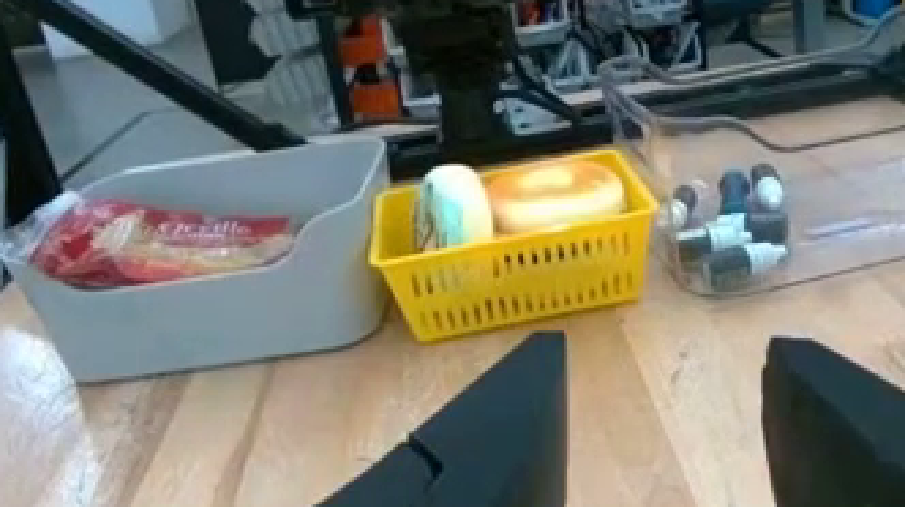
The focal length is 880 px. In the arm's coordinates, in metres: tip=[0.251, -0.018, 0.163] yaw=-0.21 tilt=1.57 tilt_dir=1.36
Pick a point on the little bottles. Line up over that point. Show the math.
Little bottles: pixel (729, 230)
Spot straight below the gripper: below the picture
Gap right in the picture ≈ 0.052 m
Gap up in the picture ≈ 0.349 m
Picture right, in the arm's axes = (cos(yaw), sin(yaw)) = (cos(-0.21), sin(-0.21)) = (0.978, -0.208)
Picture up, in the arm's axes = (-sin(yaw), cos(yaw)) = (0.208, 0.978)
Move = gap right × picture right + gap up × picture up = 0.052 × (0.978, -0.208) + 0.349 × (0.208, 0.978) = (0.123, 0.331) m
New position = tip + move = (0.251, -0.018) + (0.123, 0.331) = (0.374, 0.313) m
Length of the move = √(0.123² + 0.331²) = 0.353 m
Lined up already (within 0.02 m)? 0.353 ≥ 0.02, so no
